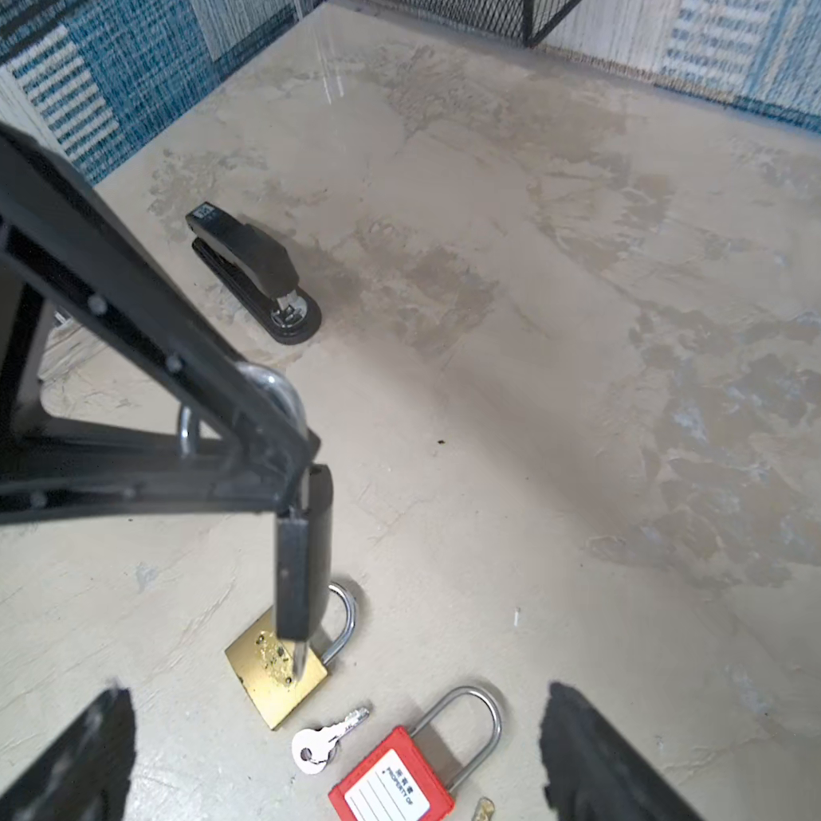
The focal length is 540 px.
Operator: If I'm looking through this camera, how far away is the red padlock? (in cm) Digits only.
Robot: 24.4
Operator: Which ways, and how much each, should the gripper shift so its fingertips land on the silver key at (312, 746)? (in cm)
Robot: 1.1 to the left, 17.7 down and 11.5 forward
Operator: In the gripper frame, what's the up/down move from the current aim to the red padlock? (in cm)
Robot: 16.6 down
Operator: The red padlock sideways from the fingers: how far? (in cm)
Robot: 2.6 to the right
